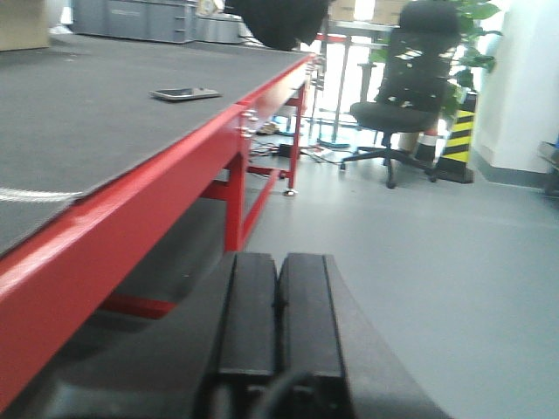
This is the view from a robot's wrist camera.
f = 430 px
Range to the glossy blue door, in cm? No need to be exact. Not in view
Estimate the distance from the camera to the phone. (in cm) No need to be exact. 108
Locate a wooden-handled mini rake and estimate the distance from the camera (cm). No wooden-handled mini rake visible
